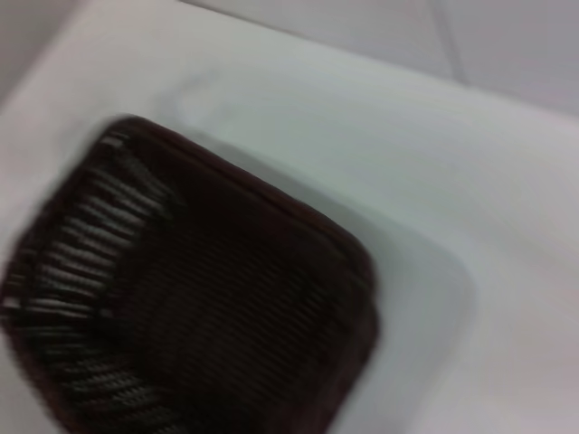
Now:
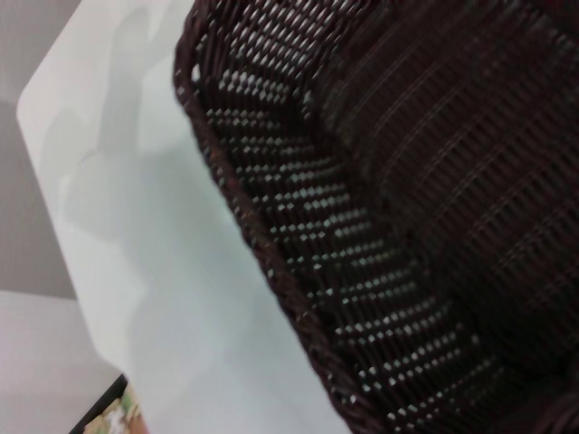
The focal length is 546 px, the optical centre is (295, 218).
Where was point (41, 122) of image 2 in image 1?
out of view
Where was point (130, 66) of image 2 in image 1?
out of view
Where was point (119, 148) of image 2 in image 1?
out of view
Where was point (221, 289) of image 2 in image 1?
out of view
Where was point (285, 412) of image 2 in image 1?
out of view
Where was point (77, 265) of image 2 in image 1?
out of view
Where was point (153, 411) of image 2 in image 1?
out of view
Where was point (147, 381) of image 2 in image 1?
out of view
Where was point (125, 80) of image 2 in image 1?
out of view
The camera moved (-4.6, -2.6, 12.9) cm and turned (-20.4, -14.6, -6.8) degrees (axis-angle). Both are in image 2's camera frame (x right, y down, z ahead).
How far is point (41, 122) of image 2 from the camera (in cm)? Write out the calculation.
Same point in image 1: out of view, so can't triangulate
Depth ≈ 62.3 cm
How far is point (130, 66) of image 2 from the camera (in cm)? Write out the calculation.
Same point in image 1: out of view, so can't triangulate
Depth ≈ 53.5 cm
